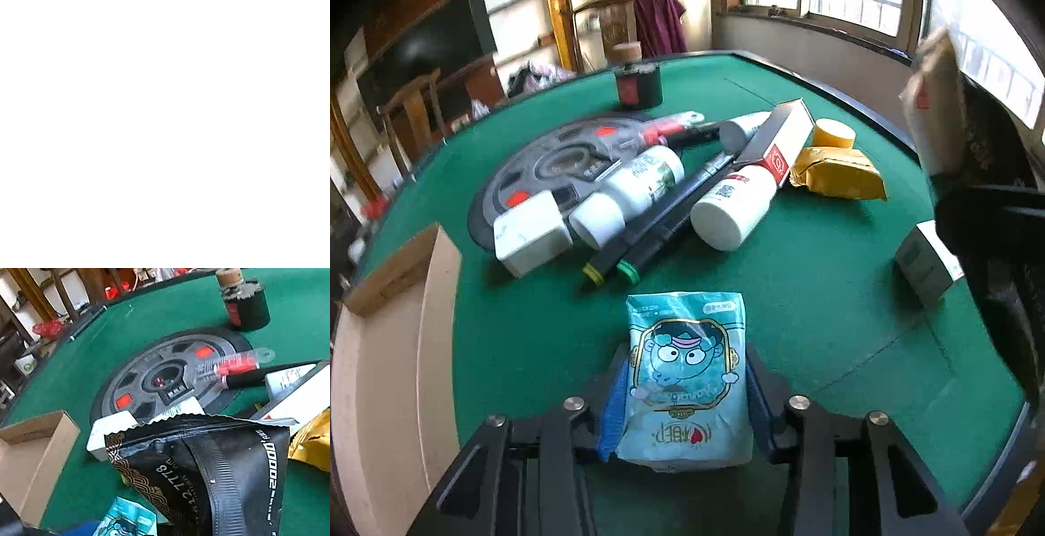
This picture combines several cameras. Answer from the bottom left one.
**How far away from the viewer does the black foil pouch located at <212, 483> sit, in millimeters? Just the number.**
81

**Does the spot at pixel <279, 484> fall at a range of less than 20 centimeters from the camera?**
Yes

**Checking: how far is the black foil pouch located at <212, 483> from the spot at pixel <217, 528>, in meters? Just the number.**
0.014

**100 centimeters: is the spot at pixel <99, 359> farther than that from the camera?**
No

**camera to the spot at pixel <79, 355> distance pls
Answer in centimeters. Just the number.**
59.4

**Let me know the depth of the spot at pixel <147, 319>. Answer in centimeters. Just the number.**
57.5

